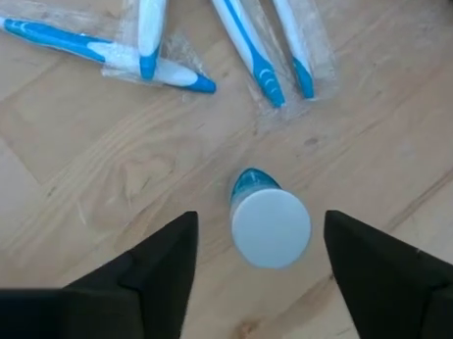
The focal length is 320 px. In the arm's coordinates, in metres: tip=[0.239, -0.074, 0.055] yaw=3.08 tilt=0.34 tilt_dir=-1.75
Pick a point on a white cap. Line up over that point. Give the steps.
White cap: at (270, 216)
Going straight down, the gripper lands at: (259, 220)
Offset right in the picture ≈ 0.002 m
Offset up in the picture ≈ 0.004 m
Picture right, in the arm's axes = (cos(yaw), sin(yaw)) = (cos(3.08), sin(3.08)) = (-0.998, 0.062)
Picture up, in the arm's axes = (-sin(yaw), cos(yaw)) = (-0.062, -0.998)
Move = offset right × picture right + offset up × picture up = 0.002 × (-0.998, 0.062) + 0.004 × (-0.062, -0.998) = (-0.002, -0.004) m
New position = tip + move = (0.239, -0.074) + (-0.002, -0.004) = (0.237, -0.078) m
Length of the move = √((-0.002)² + (-0.004)²) = 0.004 m
Lined up already (within 0.02 m)? 0.004 < 0.02, so yes
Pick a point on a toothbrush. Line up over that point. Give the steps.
Toothbrush: at (239, 26)
Going straight down, the gripper lands at: (259, 220)
Offset right in the picture ≈ -0.002 m
Offset up in the picture ≈ 0.096 m
Picture right, in the arm's axes = (cos(yaw), sin(yaw)) = (cos(3.08), sin(3.08)) = (-0.998, 0.062)
Picture up, in the arm's axes = (-sin(yaw), cos(yaw)) = (-0.062, -0.998)
Move = offset right × picture right + offset up × picture up = -0.002 × (-0.998, 0.062) + 0.096 × (-0.062, -0.998) = (-0.004, -0.096) m
New position = tip + move = (0.239, -0.074) + (-0.004, -0.096) = (0.235, -0.170) m
Length of the move = √((-0.004)² + (-0.096)²) = 0.096 m
Lined up already (within 0.02 m)? 0.096 ≥ 0.02, so no
